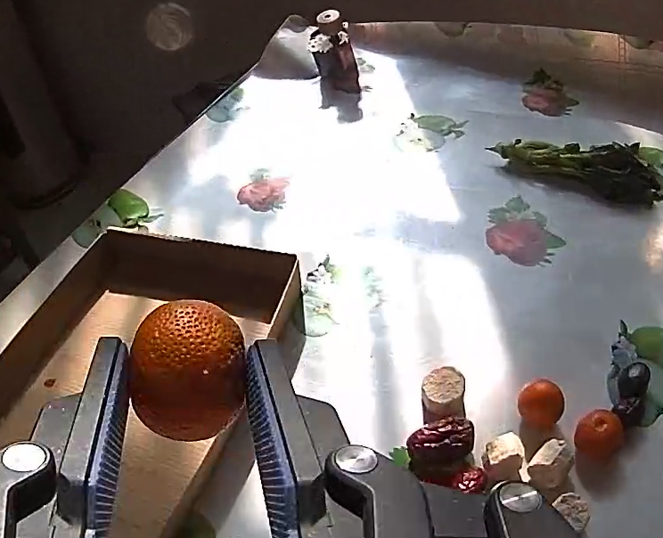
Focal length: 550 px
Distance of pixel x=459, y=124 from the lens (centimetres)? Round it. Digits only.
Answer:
61
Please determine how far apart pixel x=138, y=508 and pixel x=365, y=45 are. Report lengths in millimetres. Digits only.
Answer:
674
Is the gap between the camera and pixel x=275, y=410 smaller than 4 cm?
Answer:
No
